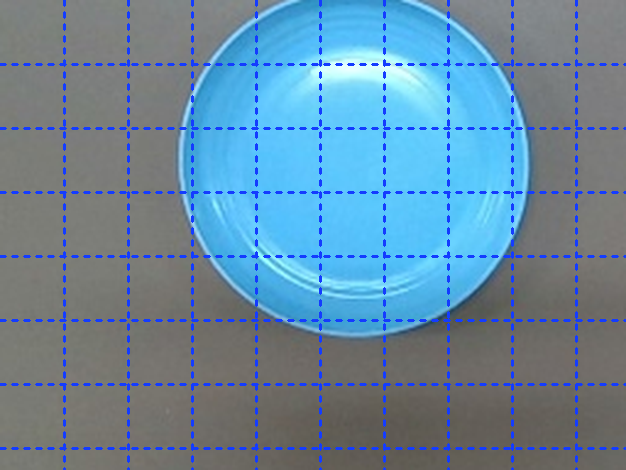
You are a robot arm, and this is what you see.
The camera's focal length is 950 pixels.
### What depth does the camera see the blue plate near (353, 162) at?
~0.554 m

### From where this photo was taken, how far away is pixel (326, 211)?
~0.561 m

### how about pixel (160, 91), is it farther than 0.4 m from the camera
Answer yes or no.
yes

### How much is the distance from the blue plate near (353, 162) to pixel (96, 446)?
~0.240 m

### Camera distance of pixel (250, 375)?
~0.593 m

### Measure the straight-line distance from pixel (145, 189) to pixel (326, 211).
~0.109 m

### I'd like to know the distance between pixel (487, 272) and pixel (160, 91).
~0.218 m

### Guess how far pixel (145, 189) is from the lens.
~0.582 m

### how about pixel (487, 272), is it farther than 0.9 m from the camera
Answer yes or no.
no

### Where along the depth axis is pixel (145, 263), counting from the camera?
~0.590 m

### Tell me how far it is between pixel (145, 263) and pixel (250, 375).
~0.093 m

